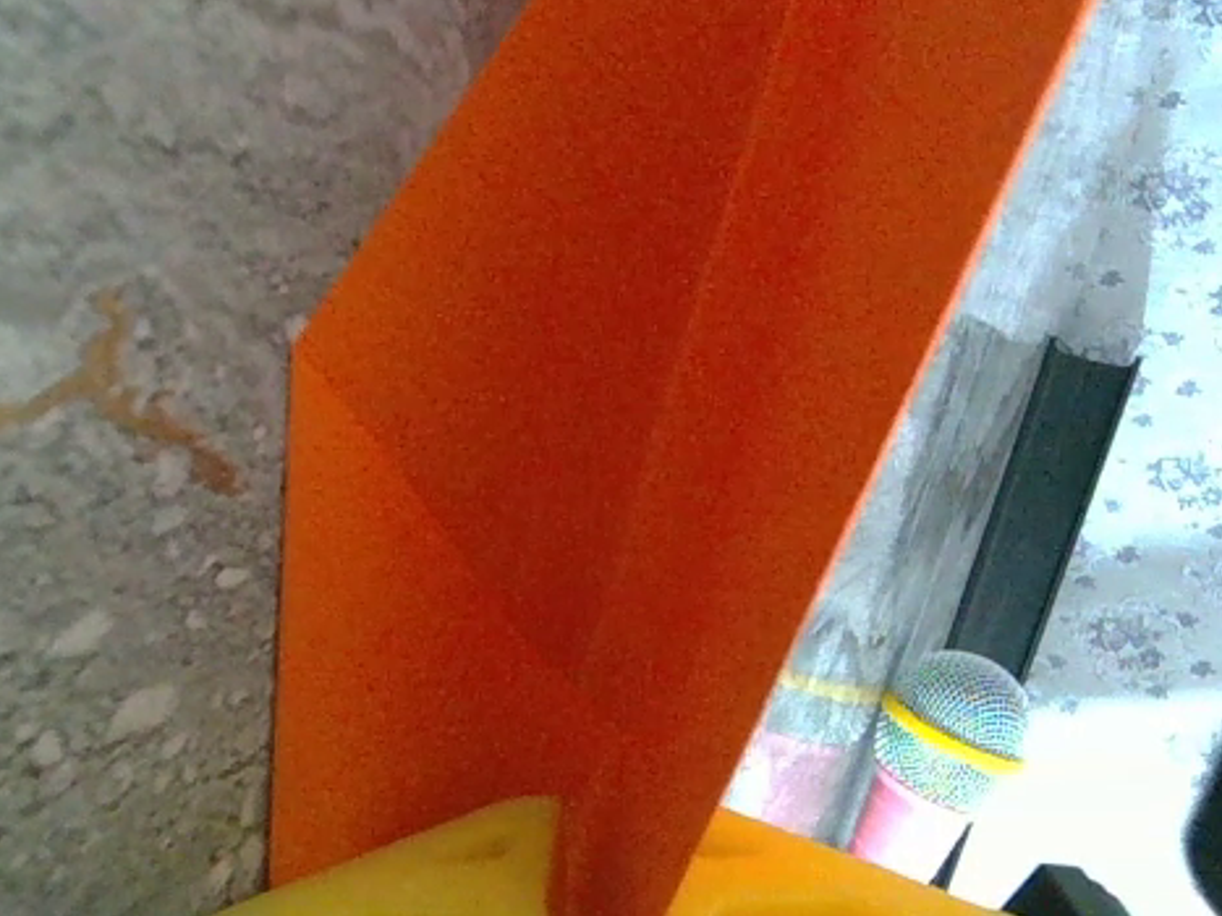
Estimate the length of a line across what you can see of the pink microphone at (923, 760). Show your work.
True size ≈ 4.0 cm
Edge pixels: (876, 748), (994, 780)
Size in pixels = √((994 - 876)² + (780 - 748)²) = 122 px
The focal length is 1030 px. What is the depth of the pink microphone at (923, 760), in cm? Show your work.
Distance from the camera = focal length × true size / size in pixels = 1030 × 4.0 / 122 = 33.8 cm
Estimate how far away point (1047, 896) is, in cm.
14.4
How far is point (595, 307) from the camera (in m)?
0.08
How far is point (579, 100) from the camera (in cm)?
7.0
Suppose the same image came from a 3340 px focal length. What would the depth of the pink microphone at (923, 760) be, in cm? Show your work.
Distance from the camera = focal length × true size / size in pixels = 3340 × 4.0 / 122 = 109.5 cm
